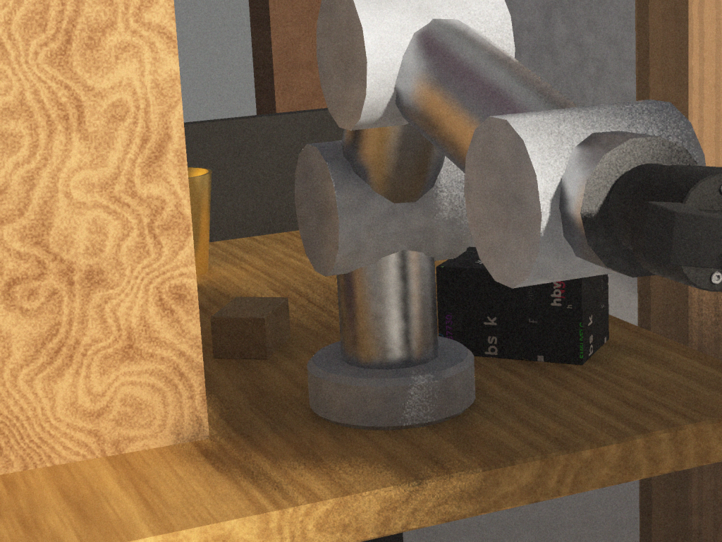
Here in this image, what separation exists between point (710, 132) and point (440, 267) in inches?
38.75

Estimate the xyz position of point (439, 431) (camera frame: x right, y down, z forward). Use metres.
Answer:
(0.051, 0.103, 0.922)

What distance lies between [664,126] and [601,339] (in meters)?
0.392

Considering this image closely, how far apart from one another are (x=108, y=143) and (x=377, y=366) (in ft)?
0.746

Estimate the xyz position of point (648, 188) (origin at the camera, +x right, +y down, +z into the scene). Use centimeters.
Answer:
(12.0, -3.5, 59.6)

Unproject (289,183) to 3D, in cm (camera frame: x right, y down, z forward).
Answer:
(-7.8, -9.5, 155.5)

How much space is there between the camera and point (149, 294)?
899 mm

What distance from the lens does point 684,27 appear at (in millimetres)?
1906

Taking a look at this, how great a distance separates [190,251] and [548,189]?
29.8 centimetres

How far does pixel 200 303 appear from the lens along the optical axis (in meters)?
1.277

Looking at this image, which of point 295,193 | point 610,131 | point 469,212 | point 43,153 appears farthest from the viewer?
point 295,193

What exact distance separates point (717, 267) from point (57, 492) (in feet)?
1.540

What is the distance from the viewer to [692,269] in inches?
22.48

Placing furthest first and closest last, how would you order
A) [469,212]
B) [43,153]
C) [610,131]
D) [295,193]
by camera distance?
[295,193] → [43,153] → [469,212] → [610,131]

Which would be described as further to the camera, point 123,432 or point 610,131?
point 123,432

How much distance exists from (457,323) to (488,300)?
0.032 m

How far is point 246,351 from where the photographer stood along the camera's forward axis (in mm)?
1100

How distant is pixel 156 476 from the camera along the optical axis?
0.872 metres

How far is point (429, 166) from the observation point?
35.29 inches

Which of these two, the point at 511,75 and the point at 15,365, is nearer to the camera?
the point at 511,75

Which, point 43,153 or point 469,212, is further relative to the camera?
point 43,153

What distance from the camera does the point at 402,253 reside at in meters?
0.924

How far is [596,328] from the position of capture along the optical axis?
106.9 cm
